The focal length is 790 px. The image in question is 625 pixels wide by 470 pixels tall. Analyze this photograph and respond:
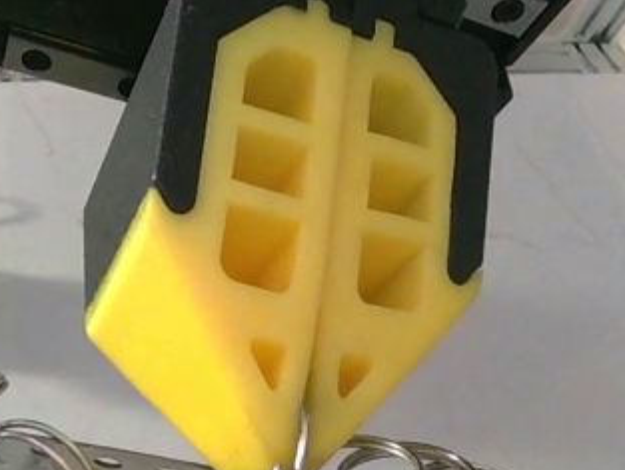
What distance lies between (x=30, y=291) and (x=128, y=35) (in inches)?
16.29

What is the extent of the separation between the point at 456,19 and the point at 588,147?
2.270 ft

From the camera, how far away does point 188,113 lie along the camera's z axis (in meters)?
0.10

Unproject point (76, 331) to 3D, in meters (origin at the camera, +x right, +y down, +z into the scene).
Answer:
(-0.157, 0.064, 0.507)

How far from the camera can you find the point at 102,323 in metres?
0.11

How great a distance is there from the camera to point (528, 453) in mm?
549

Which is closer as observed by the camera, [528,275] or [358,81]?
[358,81]

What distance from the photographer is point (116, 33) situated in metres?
0.14

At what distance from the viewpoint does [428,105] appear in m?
0.12

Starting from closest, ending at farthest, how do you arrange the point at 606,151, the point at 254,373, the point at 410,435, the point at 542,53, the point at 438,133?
1. the point at 254,373
2. the point at 438,133
3. the point at 410,435
4. the point at 606,151
5. the point at 542,53

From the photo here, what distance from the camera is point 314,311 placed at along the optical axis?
10.2 cm

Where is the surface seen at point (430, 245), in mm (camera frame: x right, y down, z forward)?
(16, 1, 112)

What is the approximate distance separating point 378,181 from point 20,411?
0.41 meters

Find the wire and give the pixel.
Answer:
(298, 455)

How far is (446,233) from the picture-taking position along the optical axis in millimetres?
114

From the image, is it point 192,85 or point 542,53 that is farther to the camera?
point 542,53

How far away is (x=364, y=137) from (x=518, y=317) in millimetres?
537

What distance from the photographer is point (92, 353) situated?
50.1 centimetres
